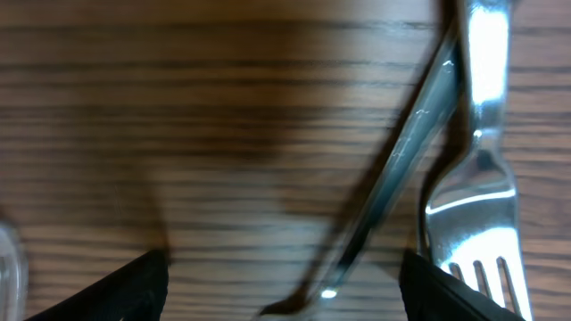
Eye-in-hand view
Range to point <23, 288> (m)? 0.107 metres
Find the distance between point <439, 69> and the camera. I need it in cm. 7.1 centimetres
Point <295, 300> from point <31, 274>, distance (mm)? 96 millimetres
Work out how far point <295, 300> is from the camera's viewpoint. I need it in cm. 10.3 centimetres
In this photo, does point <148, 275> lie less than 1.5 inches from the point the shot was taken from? no
